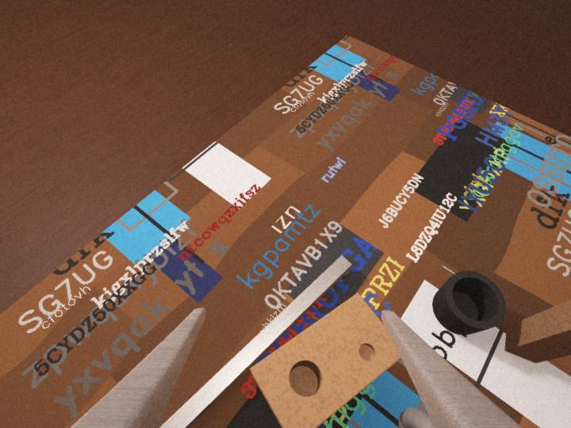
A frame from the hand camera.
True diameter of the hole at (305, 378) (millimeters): 16
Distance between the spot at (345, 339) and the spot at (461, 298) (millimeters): 110
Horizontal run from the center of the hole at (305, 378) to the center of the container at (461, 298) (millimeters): 120
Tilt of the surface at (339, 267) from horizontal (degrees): 0
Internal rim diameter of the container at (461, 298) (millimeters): 28
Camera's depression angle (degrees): 59
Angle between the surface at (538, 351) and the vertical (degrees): 0
